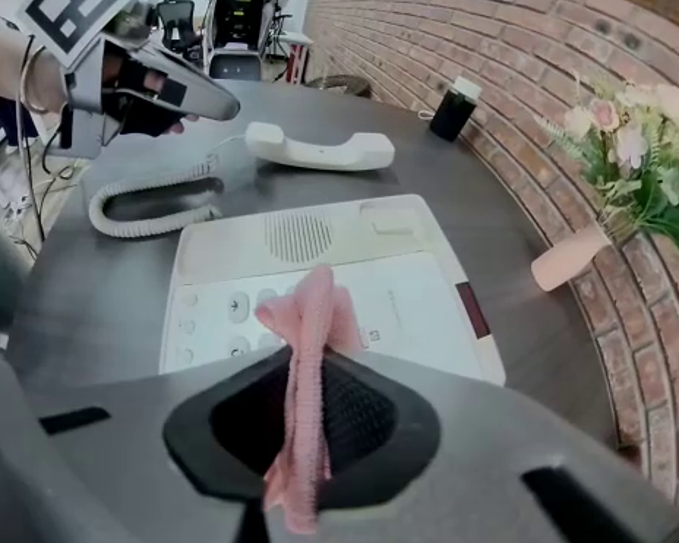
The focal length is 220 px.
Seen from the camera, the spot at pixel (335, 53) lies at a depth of 50.3 in.
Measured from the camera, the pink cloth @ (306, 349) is 4.2 in away.
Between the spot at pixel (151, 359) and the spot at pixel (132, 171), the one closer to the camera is the spot at pixel (151, 359).
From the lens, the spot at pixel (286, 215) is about 6.5 in away.
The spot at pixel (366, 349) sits 4.9 in from the camera.
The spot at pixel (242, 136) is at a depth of 10.3 in.
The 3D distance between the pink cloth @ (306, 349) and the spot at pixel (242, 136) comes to 12.1 in.
